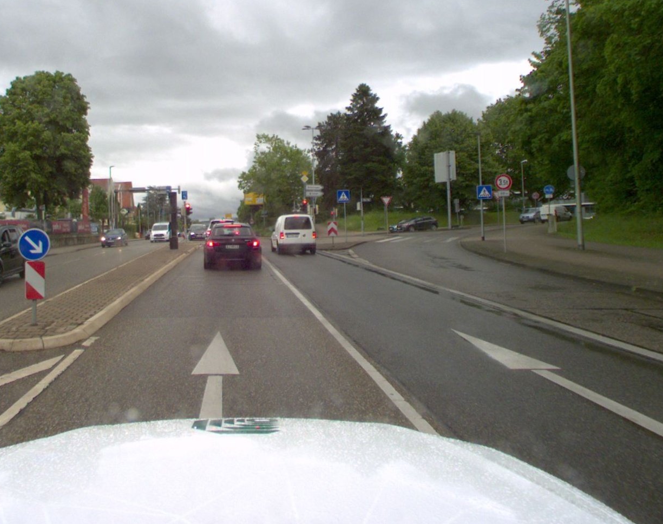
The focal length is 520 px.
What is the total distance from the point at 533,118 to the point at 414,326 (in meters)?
35.3

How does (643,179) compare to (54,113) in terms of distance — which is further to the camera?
(54,113)

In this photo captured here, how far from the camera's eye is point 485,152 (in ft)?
235

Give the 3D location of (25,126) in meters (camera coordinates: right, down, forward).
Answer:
(-28.91, -12.52, 44.20)

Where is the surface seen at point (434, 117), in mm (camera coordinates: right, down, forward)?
(13056, -19305, 73377)

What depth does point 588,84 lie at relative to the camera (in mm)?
24316

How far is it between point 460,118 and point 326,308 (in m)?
67.8

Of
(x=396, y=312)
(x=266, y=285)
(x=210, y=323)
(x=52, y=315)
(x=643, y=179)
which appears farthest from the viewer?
(x=643, y=179)

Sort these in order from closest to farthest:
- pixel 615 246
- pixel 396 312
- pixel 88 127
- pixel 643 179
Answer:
pixel 396 312
pixel 615 246
pixel 643 179
pixel 88 127

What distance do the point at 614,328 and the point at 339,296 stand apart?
14.4 feet

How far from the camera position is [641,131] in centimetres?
2784

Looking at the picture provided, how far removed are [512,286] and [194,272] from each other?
832cm

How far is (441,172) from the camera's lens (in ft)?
187

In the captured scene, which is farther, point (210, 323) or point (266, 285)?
point (266, 285)

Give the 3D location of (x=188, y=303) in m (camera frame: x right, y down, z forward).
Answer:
(-2.65, 0.76, 9.31)

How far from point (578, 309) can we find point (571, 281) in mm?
4476

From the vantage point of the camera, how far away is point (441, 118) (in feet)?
238

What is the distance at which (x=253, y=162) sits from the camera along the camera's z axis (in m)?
70.8

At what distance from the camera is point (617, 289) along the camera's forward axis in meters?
12.3

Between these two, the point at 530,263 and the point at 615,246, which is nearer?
the point at 530,263

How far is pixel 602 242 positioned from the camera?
81.1 ft

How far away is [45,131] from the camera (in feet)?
149

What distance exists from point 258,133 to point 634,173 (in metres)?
51.2
